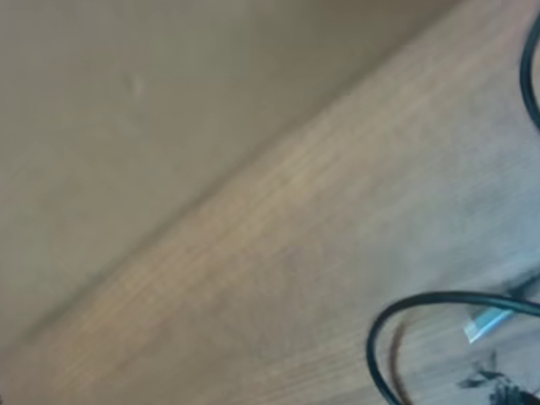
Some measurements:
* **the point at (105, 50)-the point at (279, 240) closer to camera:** point at (105, 50)
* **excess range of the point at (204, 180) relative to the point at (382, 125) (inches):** 2.5
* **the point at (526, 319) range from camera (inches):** 9.3
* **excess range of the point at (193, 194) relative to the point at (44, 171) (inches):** 2.9
